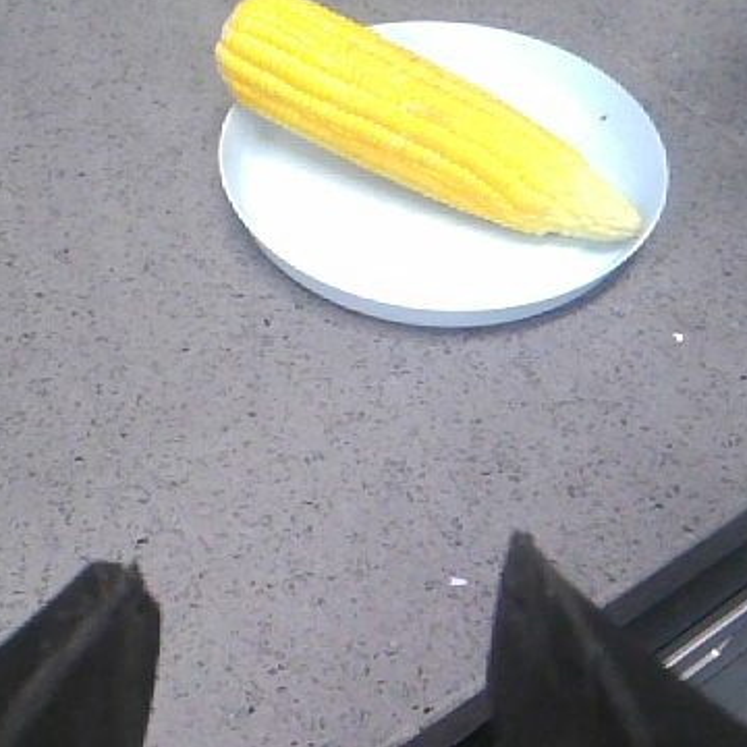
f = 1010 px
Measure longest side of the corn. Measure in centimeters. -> 18.1
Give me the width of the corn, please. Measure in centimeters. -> 4.5
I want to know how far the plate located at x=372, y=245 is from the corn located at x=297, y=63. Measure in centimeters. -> 7.6
